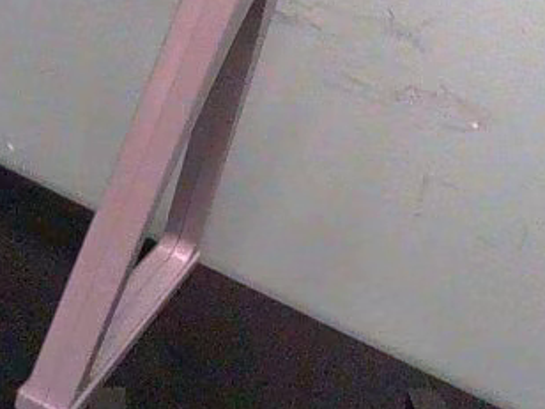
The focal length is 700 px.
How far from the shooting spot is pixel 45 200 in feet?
1.457

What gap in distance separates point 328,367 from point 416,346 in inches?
2.65

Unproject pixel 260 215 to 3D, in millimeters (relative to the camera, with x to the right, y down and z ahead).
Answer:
(-8, 6, 434)

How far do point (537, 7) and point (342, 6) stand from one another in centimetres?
9.9

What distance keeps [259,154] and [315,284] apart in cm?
9.1

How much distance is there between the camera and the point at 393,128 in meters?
0.399

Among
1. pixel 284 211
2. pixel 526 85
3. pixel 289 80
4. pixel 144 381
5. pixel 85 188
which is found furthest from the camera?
pixel 85 188

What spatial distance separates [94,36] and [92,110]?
0.048 meters

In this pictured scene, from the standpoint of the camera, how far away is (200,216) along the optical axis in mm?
409

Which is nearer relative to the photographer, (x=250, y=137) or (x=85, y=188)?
(x=250, y=137)

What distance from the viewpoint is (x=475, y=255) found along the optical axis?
1.360 ft

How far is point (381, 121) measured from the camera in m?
0.400

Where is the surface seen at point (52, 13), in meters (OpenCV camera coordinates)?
(-0.137, -0.119, 0.422)

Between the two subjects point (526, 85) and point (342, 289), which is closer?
point (526, 85)

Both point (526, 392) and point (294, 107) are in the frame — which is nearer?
point (294, 107)

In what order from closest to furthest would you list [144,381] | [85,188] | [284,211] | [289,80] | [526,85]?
[144,381] < [526,85] < [289,80] < [284,211] < [85,188]

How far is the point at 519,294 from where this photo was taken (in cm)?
41.7

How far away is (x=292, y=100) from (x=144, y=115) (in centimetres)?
15.0

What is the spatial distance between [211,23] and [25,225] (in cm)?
21.5

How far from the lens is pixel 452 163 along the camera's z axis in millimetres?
399

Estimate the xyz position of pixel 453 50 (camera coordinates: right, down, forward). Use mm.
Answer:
(97, -82, 376)

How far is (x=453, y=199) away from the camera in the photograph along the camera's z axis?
16.00 inches

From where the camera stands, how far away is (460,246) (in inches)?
16.32
